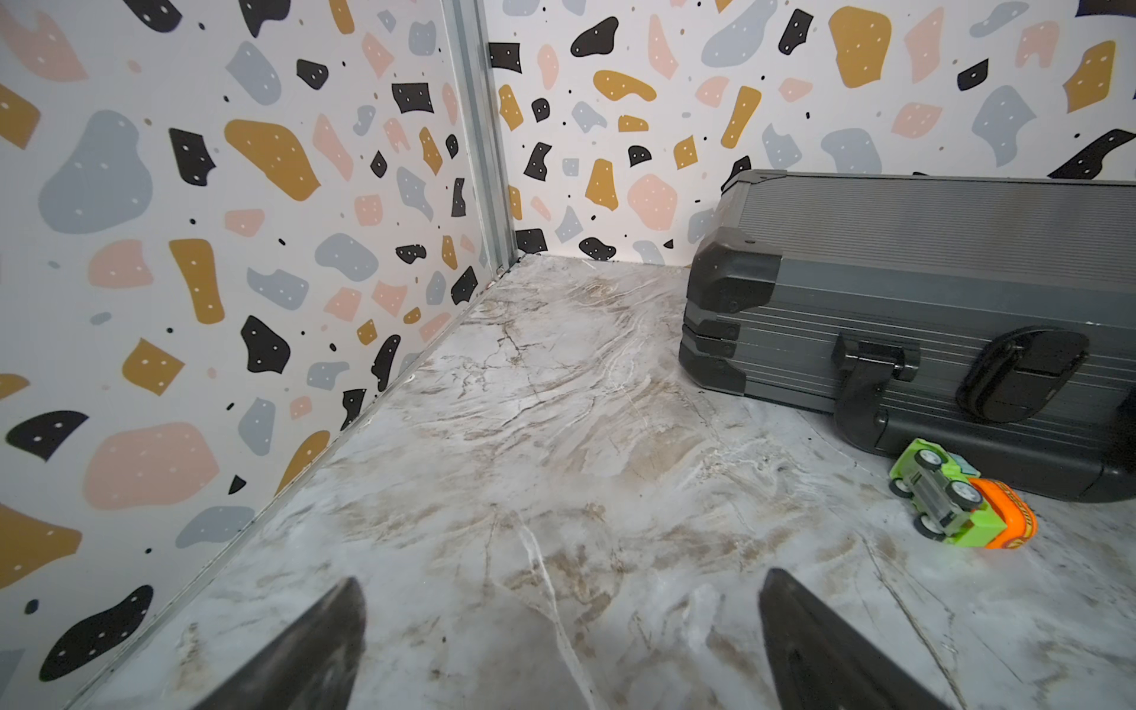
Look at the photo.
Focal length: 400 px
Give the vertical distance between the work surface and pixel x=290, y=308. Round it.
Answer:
7 centimetres
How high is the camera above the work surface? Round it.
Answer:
20 centimetres
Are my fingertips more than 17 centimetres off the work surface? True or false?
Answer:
false
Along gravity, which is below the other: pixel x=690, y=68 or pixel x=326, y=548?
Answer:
pixel x=326, y=548
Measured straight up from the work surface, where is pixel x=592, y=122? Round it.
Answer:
13 centimetres
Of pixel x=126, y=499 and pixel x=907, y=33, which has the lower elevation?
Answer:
pixel x=126, y=499
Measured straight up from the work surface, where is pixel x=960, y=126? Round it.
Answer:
12 centimetres
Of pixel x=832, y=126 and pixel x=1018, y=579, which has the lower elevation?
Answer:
pixel x=1018, y=579
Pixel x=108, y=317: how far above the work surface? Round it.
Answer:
11 centimetres
